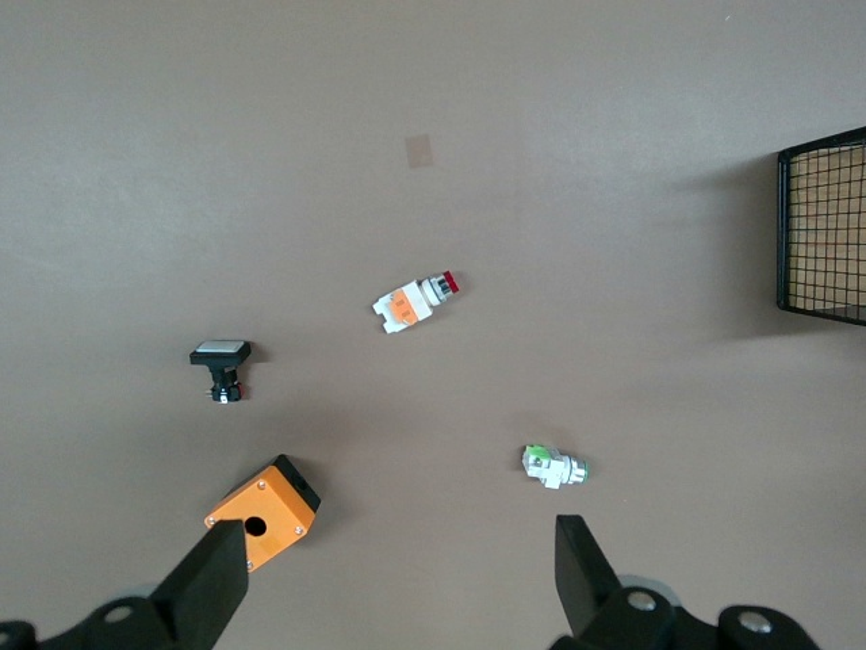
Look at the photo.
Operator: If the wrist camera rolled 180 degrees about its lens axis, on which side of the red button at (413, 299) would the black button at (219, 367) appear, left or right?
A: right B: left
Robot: A
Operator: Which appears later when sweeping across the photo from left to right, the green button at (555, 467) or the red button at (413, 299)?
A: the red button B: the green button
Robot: B
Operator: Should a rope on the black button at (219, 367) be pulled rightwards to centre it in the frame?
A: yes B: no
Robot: A
